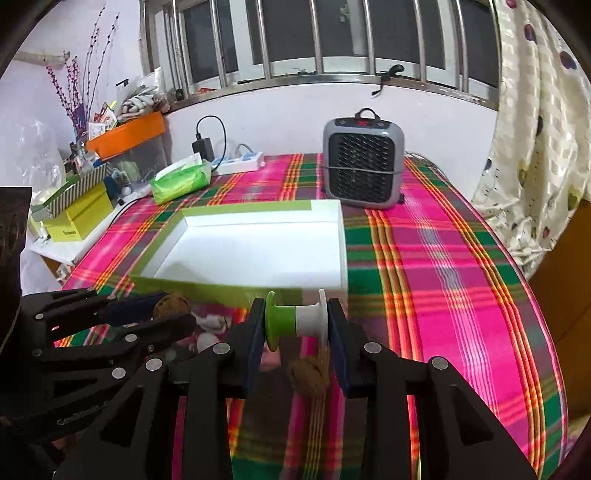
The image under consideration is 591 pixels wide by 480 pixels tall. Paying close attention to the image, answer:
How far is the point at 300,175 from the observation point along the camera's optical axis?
45.7cm

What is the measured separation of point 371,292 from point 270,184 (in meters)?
0.302

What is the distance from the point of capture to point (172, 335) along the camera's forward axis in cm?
11.5

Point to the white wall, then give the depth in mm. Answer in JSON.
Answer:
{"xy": [281, 122], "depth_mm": 556}

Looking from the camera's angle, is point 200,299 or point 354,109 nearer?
point 200,299

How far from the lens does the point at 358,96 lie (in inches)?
18.53

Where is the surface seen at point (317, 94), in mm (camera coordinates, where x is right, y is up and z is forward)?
(61, 397, 489)

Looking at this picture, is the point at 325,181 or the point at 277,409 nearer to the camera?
the point at 277,409

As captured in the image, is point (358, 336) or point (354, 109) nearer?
point (358, 336)

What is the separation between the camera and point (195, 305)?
219 mm

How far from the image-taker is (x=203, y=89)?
23.27 inches

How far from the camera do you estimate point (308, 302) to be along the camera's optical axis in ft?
0.626

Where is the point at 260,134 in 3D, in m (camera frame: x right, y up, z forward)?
(-0.095, 0.322, 0.588)

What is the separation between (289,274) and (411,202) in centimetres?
24.5

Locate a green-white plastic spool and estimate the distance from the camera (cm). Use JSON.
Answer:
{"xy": [296, 319], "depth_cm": 10.9}

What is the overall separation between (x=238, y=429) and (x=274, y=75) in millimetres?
724

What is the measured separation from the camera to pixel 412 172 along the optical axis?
440 millimetres

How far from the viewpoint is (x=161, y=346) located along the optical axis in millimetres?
105

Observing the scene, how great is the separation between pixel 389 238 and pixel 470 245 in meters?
0.125
